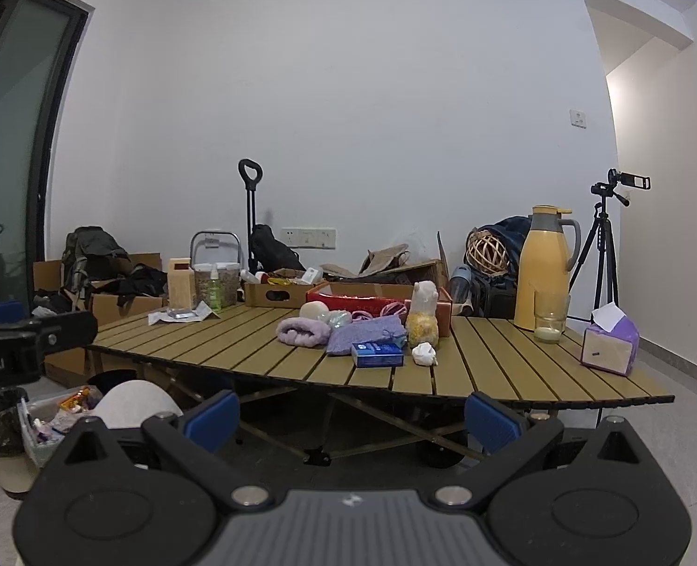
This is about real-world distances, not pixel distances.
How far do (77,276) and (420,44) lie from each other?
6.560ft

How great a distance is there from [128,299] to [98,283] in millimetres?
535

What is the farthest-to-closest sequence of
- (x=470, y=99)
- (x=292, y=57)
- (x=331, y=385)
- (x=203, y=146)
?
1. (x=203, y=146)
2. (x=292, y=57)
3. (x=470, y=99)
4. (x=331, y=385)

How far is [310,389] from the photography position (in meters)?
0.464

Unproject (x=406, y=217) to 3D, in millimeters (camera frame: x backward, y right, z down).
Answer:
(-1506, 254, -291)

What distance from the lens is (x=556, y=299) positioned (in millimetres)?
655

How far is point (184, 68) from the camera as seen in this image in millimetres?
1609

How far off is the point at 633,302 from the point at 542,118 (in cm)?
166.8

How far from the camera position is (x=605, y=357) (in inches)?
18.68

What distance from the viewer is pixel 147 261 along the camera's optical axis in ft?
5.638

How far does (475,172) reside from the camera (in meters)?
1.430

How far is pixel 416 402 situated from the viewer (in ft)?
1.416

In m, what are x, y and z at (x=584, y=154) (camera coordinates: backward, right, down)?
(-1.312, 1.127, -0.649)

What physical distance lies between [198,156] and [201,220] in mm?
355

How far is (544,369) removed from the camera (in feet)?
1.661

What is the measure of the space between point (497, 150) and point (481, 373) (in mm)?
1260

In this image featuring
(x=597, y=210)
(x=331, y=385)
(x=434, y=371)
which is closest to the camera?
(x=331, y=385)

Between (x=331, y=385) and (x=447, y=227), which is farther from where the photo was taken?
(x=447, y=227)

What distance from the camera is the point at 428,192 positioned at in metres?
1.478

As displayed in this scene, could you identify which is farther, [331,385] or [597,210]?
[597,210]

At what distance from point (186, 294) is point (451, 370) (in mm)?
746

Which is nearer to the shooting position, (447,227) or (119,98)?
(447,227)

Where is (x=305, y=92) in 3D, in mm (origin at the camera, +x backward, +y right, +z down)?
(-1525, -215, -950)
